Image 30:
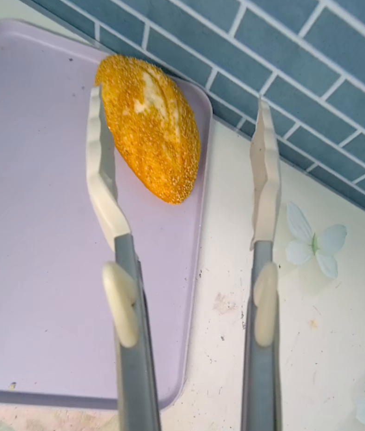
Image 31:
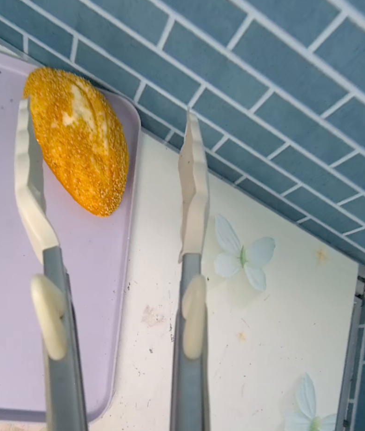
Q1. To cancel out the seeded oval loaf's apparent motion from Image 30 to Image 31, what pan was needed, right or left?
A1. left

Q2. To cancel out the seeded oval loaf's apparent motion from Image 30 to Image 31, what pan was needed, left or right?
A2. left

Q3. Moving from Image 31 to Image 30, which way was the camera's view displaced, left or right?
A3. left

